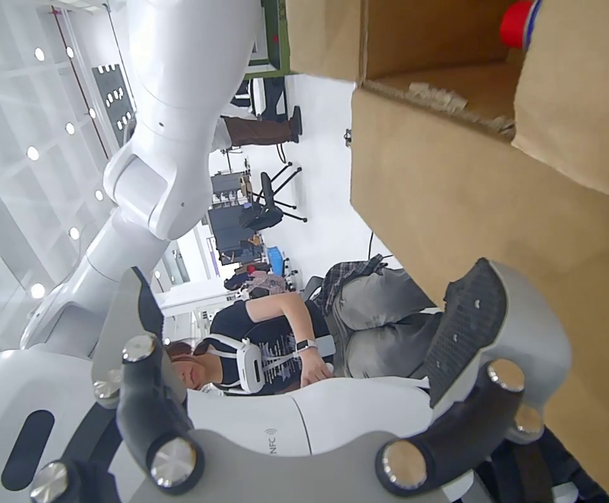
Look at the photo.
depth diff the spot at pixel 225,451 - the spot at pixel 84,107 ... -5195 millimeters
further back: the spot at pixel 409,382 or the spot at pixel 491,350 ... the spot at pixel 409,382
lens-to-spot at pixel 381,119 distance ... 230 millimeters
